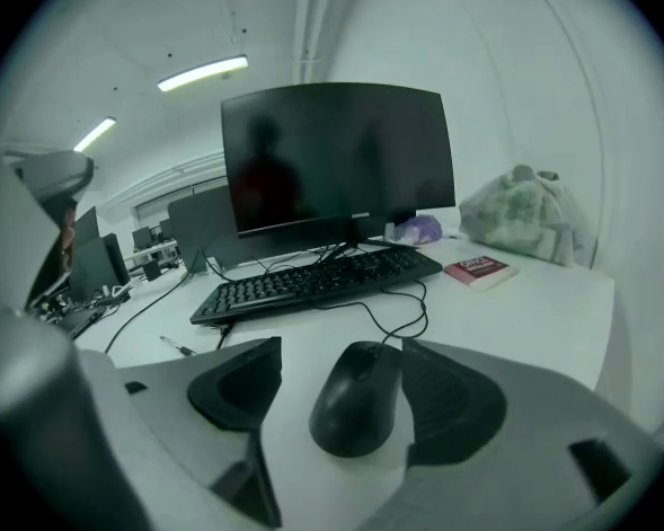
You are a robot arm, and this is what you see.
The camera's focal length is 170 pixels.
Range to the surface at (272, 244) in m?
Answer:
0.502 meters
In terms of distance to the camera, which is greater: the surface at (200, 248) or the surface at (384, 306)?
Answer:
The surface at (200, 248)
I'm trying to figure out if the surface at (276, 281) or the surface at (183, 251) is closer to the camera. Which?
Answer:
The surface at (276, 281)
does the camera sit more than 0.18 meters from the surface at (444, 281)
Answer:
Yes
How far is the surface at (276, 281) away from the surface at (213, 235) in m?
Answer:
0.312 meters
